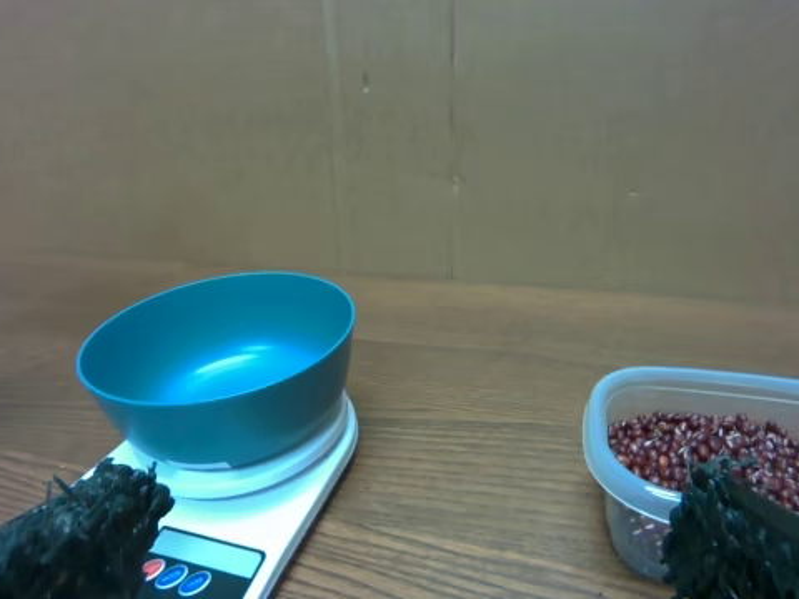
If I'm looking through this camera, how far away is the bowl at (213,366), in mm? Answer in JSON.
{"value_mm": 407}
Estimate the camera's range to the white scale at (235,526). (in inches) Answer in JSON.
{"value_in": 11.7}
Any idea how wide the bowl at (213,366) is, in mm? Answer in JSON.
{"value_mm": 154}
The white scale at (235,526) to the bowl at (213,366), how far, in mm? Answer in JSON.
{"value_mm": 142}
